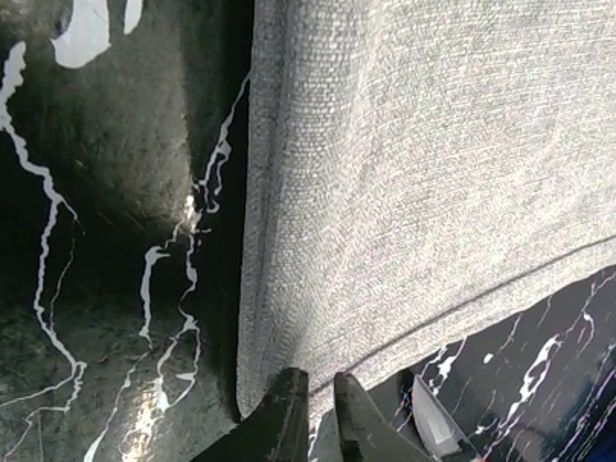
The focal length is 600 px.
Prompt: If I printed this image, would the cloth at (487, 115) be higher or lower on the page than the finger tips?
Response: higher

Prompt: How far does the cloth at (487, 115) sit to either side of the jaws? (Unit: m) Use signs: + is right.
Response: 0.043

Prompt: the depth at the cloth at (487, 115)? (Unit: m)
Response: 0.156

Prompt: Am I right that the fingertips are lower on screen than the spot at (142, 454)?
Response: no

